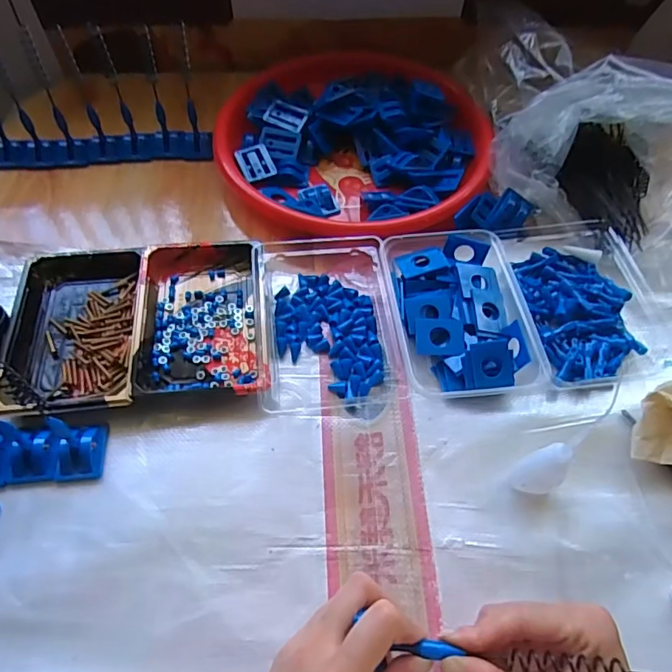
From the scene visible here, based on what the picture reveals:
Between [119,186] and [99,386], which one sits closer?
[99,386]

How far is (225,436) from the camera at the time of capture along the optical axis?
40.6 centimetres

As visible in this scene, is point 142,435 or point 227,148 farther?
point 227,148

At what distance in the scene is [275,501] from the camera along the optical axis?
38.1cm

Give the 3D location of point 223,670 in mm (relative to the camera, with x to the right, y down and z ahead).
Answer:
(-71, 210, 322)

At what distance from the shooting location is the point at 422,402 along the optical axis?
1.399ft

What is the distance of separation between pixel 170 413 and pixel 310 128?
13.80 inches

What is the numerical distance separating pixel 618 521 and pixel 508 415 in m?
0.11

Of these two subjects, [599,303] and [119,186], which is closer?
[599,303]

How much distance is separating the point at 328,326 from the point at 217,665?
10.45 inches

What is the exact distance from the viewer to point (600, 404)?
428 mm

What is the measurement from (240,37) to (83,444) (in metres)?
0.56

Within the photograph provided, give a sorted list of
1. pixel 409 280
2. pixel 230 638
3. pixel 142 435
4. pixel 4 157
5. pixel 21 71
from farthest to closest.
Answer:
pixel 4 157 → pixel 21 71 → pixel 409 280 → pixel 142 435 → pixel 230 638

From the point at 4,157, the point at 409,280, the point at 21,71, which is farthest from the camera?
the point at 4,157

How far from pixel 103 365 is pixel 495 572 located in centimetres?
34.7

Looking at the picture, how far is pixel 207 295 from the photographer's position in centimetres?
48.0

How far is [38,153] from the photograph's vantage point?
1.916ft

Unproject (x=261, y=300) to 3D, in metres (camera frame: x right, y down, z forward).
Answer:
(-0.066, -0.031, 0.456)

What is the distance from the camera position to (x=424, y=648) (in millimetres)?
282

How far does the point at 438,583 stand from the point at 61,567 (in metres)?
0.26

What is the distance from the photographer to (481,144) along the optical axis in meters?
0.57

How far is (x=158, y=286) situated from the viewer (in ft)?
1.59

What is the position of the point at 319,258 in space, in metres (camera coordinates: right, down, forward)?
(-0.017, -0.078, 0.517)
